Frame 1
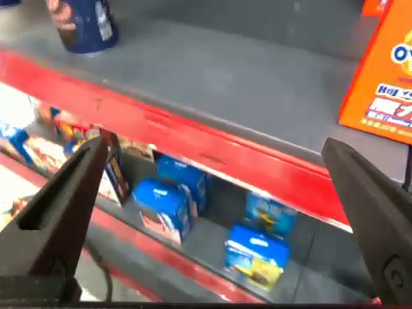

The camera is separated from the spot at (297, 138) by 22.9 cm.
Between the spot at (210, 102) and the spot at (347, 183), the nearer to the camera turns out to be the spot at (347, 183).
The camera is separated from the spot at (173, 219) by 53.7 cm.
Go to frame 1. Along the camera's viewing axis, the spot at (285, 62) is 29.4 cm out.
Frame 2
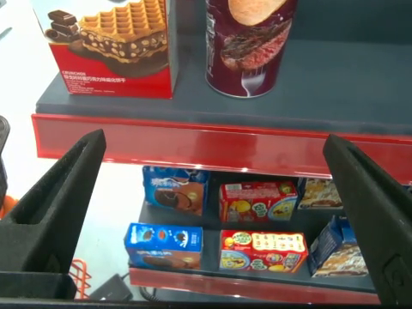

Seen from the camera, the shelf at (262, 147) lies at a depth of 23.2 cm.
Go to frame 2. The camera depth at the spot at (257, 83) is 23.6 cm.
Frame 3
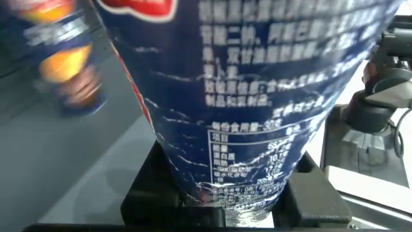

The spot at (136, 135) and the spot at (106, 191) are 8.7 cm apart.
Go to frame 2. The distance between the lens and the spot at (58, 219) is 8.2 cm.
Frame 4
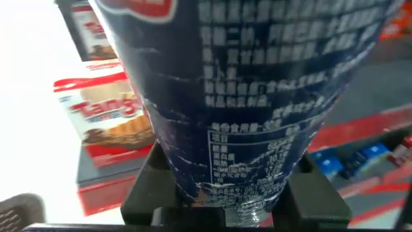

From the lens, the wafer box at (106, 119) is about 23.3 cm away.
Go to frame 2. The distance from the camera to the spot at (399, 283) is 8.0 cm.
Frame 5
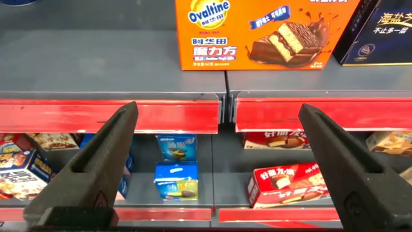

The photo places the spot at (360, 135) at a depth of 70.3 cm.
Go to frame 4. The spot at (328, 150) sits 38.6 cm from the camera.
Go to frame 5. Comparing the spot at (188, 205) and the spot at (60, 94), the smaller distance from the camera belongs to the spot at (60, 94).
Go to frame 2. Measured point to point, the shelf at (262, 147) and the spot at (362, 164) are 12.4 cm apart.
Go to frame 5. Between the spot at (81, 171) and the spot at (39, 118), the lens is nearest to the spot at (81, 171).
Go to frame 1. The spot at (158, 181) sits 56.9 cm from the camera.
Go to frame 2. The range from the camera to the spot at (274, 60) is 22.5 cm.
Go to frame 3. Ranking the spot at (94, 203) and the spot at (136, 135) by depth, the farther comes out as the spot at (136, 135).
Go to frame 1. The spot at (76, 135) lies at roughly 71.7 cm from the camera.
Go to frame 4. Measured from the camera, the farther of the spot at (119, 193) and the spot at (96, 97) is the spot at (119, 193).
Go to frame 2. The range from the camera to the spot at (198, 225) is 57.8 cm.
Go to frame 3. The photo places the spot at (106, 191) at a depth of 23.7 cm.
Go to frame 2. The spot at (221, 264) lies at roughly 50.4 cm from the camera.
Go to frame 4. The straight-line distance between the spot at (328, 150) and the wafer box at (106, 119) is 37.3 cm.
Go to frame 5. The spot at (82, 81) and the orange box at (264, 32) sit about 22.2 cm from each other.
